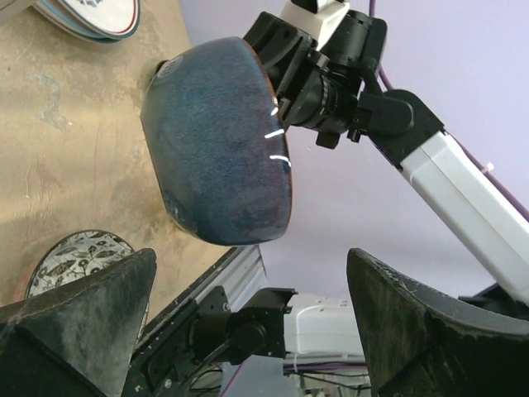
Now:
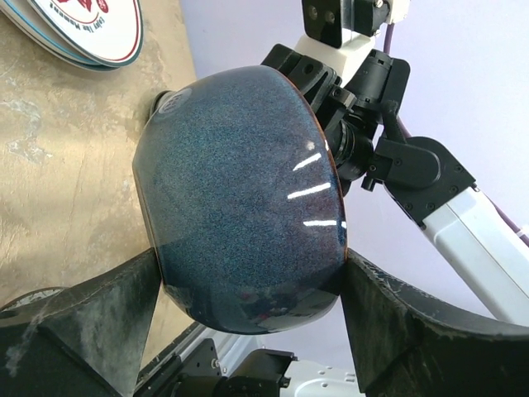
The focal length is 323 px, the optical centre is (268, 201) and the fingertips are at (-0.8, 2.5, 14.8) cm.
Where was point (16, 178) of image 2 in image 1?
[46, 143]
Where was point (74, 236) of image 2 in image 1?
[98, 193]
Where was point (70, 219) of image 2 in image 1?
[93, 179]
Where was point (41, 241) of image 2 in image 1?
[73, 197]
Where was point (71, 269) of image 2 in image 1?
[99, 222]
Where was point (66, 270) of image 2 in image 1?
[95, 223]
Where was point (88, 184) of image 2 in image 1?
[105, 148]
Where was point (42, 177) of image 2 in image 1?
[67, 142]
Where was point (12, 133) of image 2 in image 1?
[38, 104]
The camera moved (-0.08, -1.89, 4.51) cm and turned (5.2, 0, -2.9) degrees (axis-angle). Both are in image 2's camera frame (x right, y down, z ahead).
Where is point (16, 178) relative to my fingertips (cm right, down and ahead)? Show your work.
In image 1: (46, 143)
Lens distortion: small
With the camera's turn undone = (46, 143) rotated by (-5.2, 0, 2.9) degrees = (51, 162)
Shift in x = 51 − 16 = 35 px
Pixels from centre = 51 − 268 = -217 px
Depth = (focal length × move right − pixels from centre × move ahead) ÷ shift = (323 × (-0.08) − (-217) × 4.51) ÷ 35 = (-25.84 − (-978.67)) ÷ 35 = 952.83 ÷ 35 = 27.2 cm
Right of the camera ≈ -21.6 cm
Down from the camera ≈ -2.0 cm
Offset = (right, down, depth) − fingertips = (-21.6, -2.0, 27.2) − (-0.8, 2.5, 14.8) = (-20.8, -4.5, 12.4) cm
Is that point where the fingertips would close? no
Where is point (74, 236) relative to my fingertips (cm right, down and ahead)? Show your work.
In image 1: (98, 193)
Lens distortion: small
With the camera's turn undone = (98, 193) rotated by (-5.2, 0, 2.9) degrees = (98, 214)
Shift in x = 98 − 74 = 24 px
Pixels from centre = 98 − 268 = -170 px
Depth = (focal length × move right − pixels from centre × move ahead) ÷ shift = (323 × (-0.08) − (-170) × 4.51) ÷ 24 = (-25.84 − (-766.7)) ÷ 24 = 740.86 ÷ 24 = 30.9 cm
Right of the camera ≈ -18.8 cm
Down from the camera ≈ 3.4 cm
Offset = (right, down, depth) − fingertips = (-18.8, 3.4, 30.9) − (-0.8, 2.5, 14.8) = (-18.0, 0.9, 16.1) cm
Is that point where the fingertips would close? no
